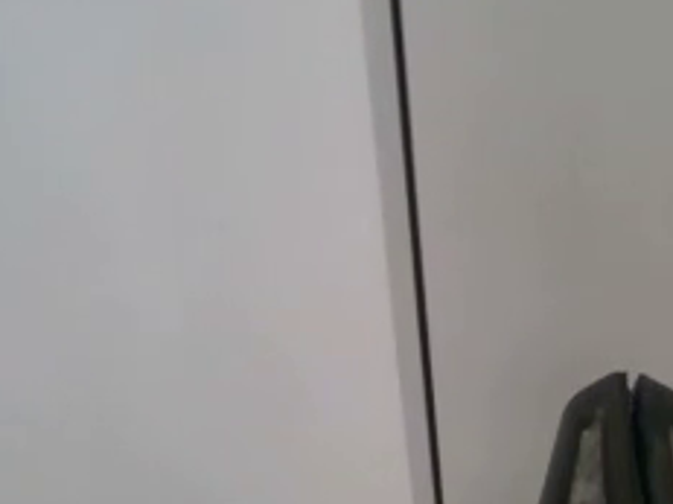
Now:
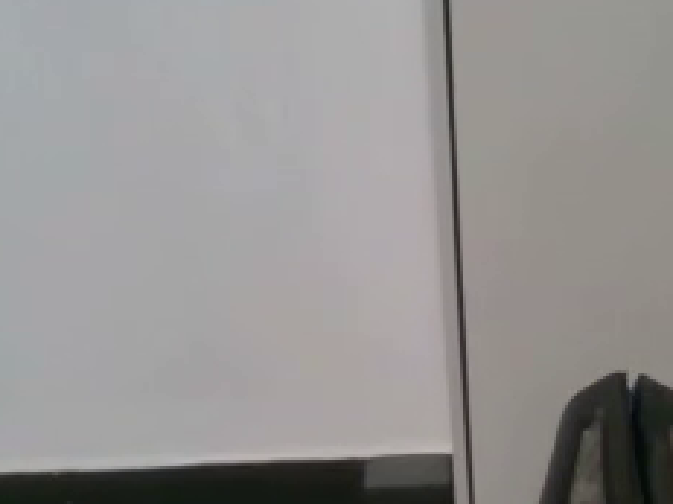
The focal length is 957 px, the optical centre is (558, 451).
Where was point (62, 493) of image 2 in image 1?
out of view
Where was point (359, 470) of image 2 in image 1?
out of view
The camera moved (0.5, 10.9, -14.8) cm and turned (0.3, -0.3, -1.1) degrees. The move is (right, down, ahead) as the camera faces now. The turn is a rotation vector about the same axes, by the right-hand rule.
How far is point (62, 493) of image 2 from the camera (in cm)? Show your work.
In image 1: out of view, so can't triangulate
Estimated depth ≈ 88.1 cm
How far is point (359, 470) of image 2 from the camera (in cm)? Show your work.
In image 1: out of view, so can't triangulate
Estimated depth ≈ 90.3 cm
